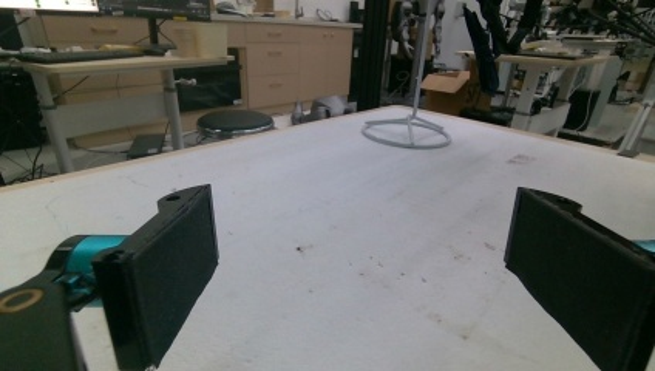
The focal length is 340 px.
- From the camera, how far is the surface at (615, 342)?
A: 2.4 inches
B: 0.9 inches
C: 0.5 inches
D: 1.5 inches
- A
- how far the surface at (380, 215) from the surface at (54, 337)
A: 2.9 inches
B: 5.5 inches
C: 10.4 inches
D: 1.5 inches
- C
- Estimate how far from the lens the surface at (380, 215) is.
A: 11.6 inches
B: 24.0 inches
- A
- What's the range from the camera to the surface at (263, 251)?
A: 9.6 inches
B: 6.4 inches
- A
